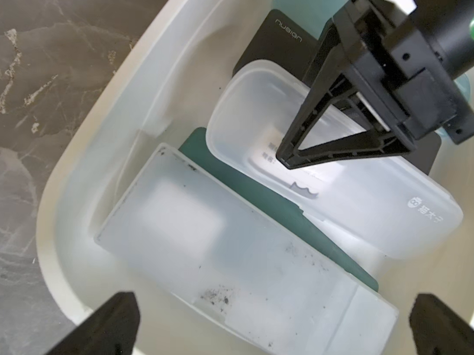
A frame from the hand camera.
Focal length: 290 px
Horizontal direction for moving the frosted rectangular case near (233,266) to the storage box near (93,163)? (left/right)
Left

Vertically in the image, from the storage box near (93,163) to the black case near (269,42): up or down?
Up

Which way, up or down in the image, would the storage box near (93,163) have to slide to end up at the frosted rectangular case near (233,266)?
Down

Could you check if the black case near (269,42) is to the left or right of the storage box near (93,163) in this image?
Right

